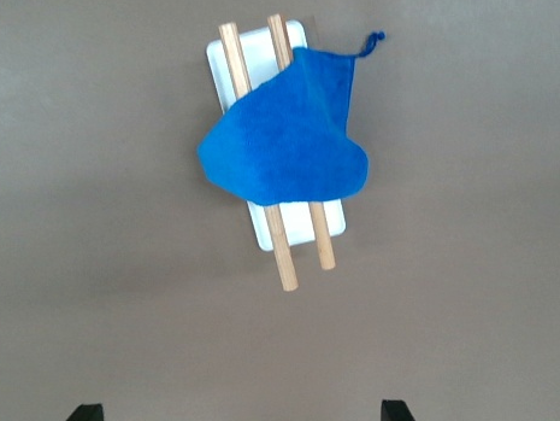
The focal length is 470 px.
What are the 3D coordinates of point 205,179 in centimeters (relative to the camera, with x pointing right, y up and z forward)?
(-8.7, 3.6, 54.5)

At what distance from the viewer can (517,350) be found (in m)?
0.61

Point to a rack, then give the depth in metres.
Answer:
(320,240), 0.463 metres

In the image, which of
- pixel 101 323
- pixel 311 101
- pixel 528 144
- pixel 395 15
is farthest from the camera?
pixel 101 323

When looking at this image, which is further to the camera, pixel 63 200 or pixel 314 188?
pixel 63 200

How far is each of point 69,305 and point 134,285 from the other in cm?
8.9

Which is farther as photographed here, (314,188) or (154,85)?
(154,85)

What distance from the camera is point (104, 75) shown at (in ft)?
1.69

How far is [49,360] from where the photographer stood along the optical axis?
598 millimetres

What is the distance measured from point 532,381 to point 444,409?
0.404ft

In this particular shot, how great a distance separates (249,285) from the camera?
1.901 ft

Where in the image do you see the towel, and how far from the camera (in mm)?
(282, 142), 403 mm

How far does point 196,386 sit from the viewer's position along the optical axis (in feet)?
2.01

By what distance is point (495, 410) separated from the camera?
0.63 meters

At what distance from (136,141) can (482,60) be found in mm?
395

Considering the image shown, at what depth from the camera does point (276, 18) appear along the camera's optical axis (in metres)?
0.40

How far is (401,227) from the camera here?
1.851 feet

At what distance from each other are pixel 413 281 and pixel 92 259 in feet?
1.31

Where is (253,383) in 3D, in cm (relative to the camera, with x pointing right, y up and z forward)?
(-3.6, -23.1, 61.3)
